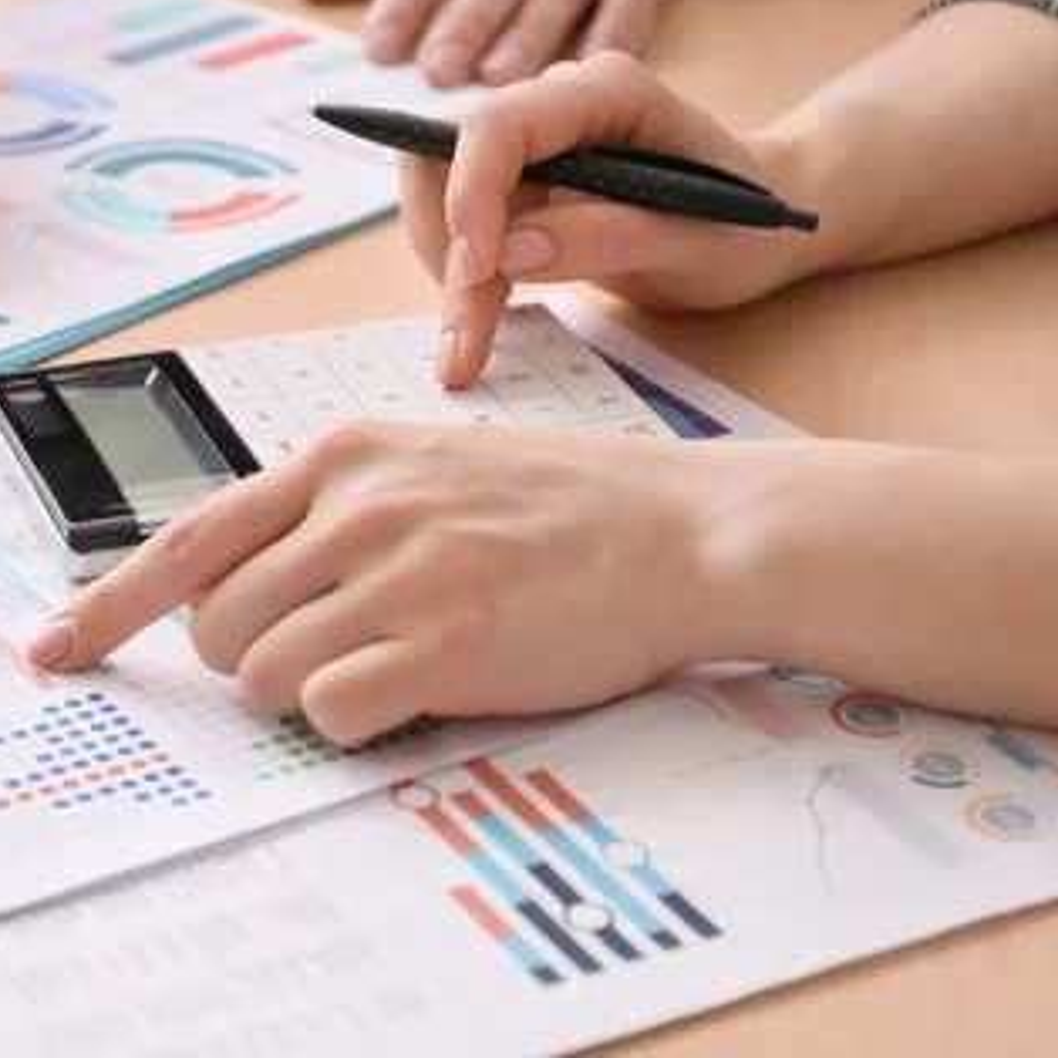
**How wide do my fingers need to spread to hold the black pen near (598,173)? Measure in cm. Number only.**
1.3

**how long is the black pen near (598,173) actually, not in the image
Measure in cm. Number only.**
13.6

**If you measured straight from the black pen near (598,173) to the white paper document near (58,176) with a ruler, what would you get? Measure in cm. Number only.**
18.2

